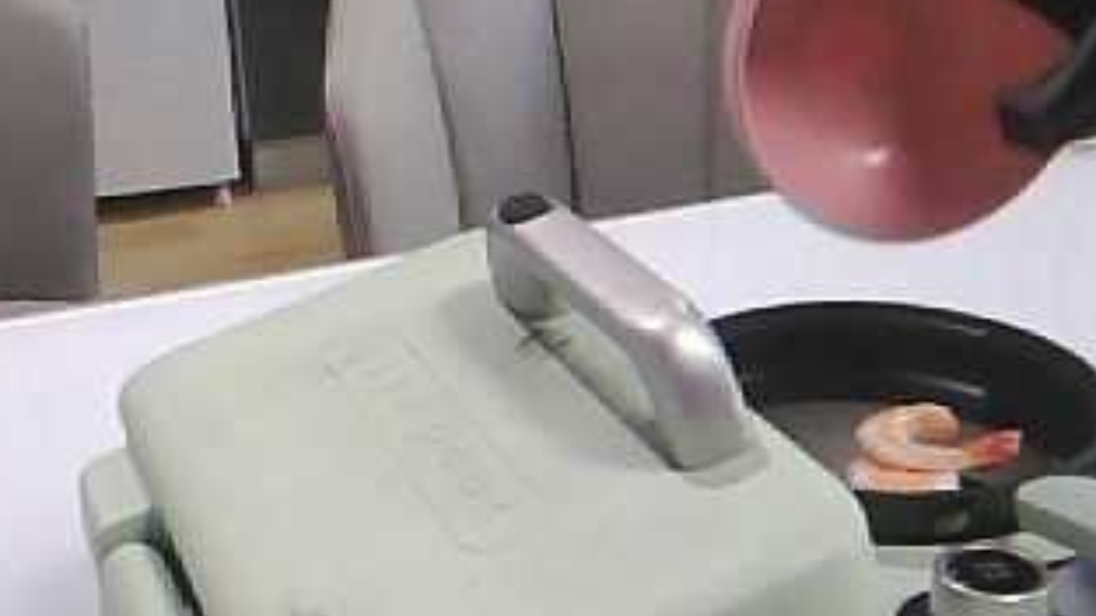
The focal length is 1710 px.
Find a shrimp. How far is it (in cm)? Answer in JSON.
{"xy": [919, 432], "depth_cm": 59.6}
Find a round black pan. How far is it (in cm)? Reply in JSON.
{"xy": [817, 362], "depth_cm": 68.2}
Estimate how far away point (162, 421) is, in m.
0.569
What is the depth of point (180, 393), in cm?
58.1
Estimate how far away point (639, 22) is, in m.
1.491
